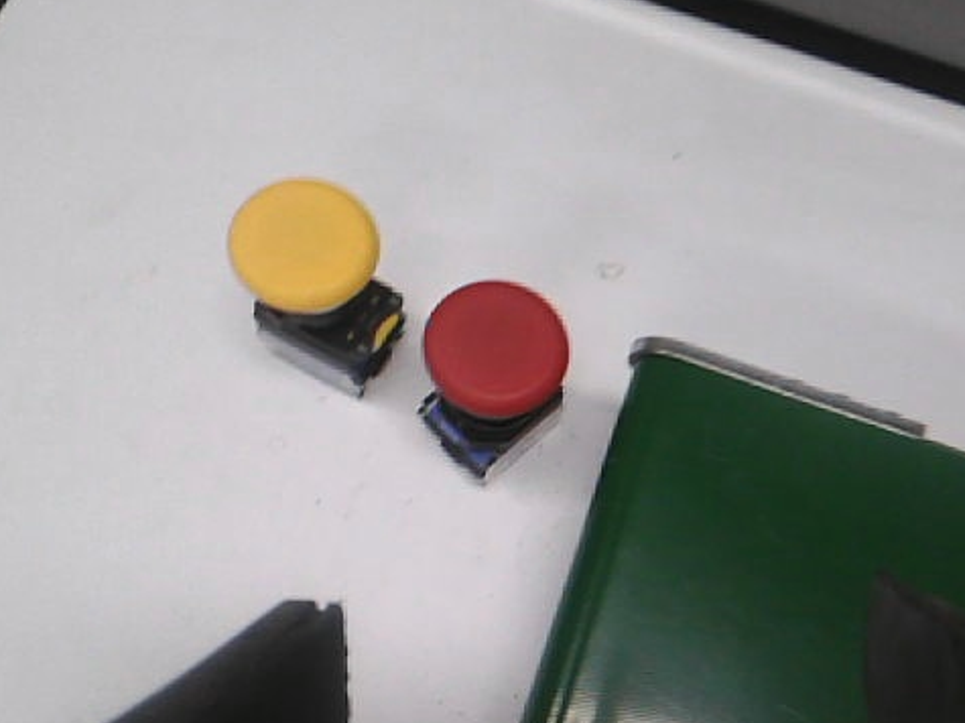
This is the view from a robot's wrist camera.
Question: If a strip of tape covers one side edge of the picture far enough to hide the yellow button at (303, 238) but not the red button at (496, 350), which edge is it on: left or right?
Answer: left

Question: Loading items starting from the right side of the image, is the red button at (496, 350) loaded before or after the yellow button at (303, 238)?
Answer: before

